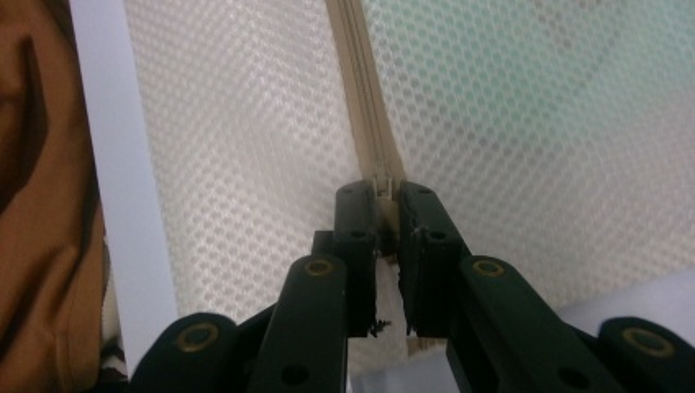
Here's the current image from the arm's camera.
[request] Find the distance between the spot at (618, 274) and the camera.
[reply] 0.125 m, roughly.
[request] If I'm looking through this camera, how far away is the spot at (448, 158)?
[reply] About 0.129 m.
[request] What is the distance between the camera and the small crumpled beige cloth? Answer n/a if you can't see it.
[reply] n/a
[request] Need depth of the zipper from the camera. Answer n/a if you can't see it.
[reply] I'd estimate 0.128 m.
